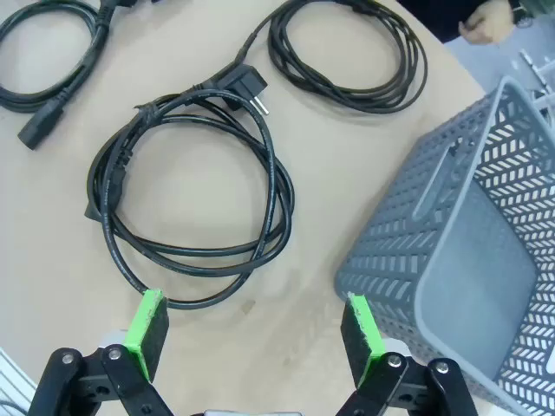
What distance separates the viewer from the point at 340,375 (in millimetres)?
258

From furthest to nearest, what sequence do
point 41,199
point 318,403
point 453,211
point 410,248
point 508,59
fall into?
point 508,59, point 318,403, point 41,199, point 410,248, point 453,211

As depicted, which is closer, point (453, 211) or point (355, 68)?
point (453, 211)

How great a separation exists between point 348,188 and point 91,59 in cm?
26.4

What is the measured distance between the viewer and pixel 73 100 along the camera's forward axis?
8.99 inches

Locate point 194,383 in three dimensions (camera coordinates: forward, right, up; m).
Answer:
(0.228, -0.068, -0.138)

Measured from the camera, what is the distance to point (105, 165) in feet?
0.690

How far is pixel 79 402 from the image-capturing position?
2.94 inches

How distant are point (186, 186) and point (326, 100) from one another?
0.154 metres

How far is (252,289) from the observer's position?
24.9 cm

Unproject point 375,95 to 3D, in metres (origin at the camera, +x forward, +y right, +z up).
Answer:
(0.287, 0.096, 0.118)

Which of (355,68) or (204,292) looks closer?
(204,292)

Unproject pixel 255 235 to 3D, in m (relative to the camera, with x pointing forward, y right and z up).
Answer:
(0.255, -0.018, -0.016)

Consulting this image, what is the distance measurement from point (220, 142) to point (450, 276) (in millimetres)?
263

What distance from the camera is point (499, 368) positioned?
301mm

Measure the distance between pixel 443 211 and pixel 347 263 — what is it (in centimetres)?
10.8

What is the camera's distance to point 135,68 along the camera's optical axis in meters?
0.246

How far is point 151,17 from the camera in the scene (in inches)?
9.99

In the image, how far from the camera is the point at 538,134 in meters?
0.209

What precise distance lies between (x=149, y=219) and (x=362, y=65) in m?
0.259

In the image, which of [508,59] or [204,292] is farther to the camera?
[508,59]

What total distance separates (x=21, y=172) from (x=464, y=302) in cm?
45.9

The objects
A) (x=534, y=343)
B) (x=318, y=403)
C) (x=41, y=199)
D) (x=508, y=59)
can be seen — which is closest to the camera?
(x=41, y=199)
